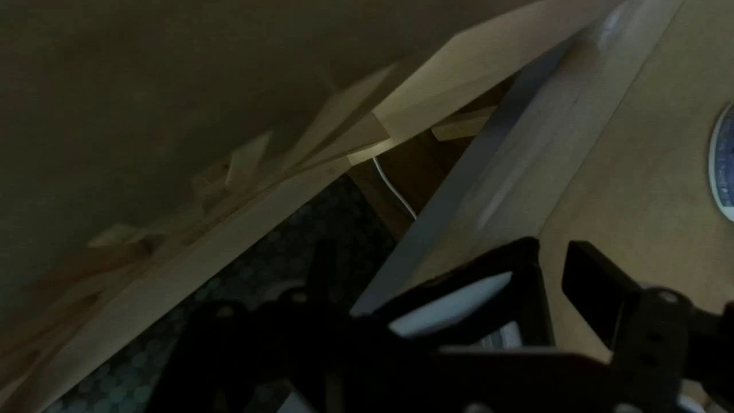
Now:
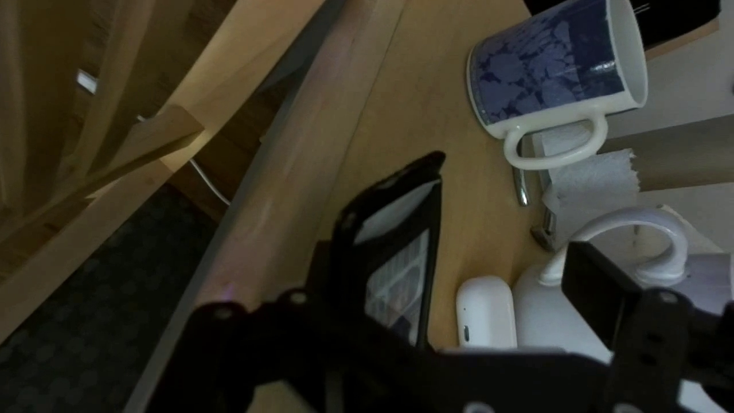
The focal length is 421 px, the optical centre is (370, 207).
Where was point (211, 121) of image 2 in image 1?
[398, 133]
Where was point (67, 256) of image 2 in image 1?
[258, 224]
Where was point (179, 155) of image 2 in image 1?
[362, 154]
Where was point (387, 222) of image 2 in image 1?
hidden
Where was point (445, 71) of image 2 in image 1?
[679, 140]
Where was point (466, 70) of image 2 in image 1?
[707, 138]
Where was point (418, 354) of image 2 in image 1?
on the gripper
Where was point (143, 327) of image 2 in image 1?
hidden
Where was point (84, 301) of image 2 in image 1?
[263, 266]
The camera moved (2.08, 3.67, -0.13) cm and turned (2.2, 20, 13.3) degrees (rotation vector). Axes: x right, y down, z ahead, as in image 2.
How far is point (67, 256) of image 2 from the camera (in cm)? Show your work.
Match in image 1: (258, 224)
Lens distortion: small
Without the rotation = (258, 224) rotated by (-2.2, -20, -13.3) degrees = (88, 294)
Parallax in y = 294 - 256 = 38 px
Pixels from centre = 294 - 207 = 87 px
Depth = (focal length · move down - pixels from centre · move ahead) / parallax = (421 · 3.67 - 87 · (-0.13)) / 38 = (1545.07 - (-11.31)) / 38 = 1556.38 / 38 = 41.0 cm
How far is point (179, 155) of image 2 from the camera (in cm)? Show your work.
Match in image 1: (362, 154)
Lens distortion: small
Without the rotation = (362, 154) rotated by (-2.2, -20, -13.3) degrees = (198, 188)
Parallax in y = 188 - 155 = 33 px
Pixels from centre = 188 - 207 = -19 px
Depth = (focal length · move down - pixels from centre · move ahead) / parallax = (421 · 3.67 - (-19) · (-0.13)) / 33 = (1545.07 - 2.47) / 33 = 1542.6 / 33 = 46.7 cm
